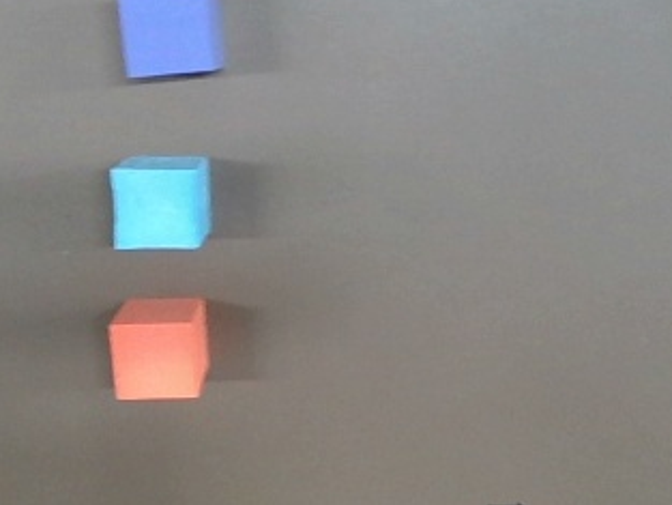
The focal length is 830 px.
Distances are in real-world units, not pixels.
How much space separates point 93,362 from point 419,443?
0.923 feet

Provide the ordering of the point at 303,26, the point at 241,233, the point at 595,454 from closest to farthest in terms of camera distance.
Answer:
the point at 303,26
the point at 241,233
the point at 595,454

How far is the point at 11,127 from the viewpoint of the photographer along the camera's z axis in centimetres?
63.4

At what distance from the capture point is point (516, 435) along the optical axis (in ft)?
2.305

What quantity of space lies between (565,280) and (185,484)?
36.3 cm

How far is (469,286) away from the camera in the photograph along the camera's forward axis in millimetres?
667

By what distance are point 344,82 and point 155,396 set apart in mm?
278

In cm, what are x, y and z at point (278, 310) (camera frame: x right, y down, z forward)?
(-4.7, 4.6, 67.5)

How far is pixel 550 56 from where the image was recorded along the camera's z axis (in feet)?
2.020

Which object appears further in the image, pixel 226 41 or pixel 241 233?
pixel 241 233

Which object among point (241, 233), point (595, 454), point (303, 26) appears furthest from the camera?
point (595, 454)

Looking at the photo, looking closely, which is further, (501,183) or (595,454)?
(595,454)

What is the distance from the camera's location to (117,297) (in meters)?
0.673

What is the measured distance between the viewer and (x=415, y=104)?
626 mm

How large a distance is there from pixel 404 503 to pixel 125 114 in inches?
15.73

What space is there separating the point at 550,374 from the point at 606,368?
0.045m

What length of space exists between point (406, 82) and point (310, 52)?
0.248 ft

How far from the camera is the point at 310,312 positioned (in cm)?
67.5

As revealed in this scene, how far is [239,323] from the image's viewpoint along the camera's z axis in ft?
2.226

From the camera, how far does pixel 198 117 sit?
63.1 cm

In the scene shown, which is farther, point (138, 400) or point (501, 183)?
point (138, 400)

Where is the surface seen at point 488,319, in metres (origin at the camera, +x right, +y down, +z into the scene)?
(0.121, 0.053, 0.674)

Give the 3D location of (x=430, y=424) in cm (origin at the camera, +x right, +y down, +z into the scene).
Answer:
(7.8, 14.2, 70.1)
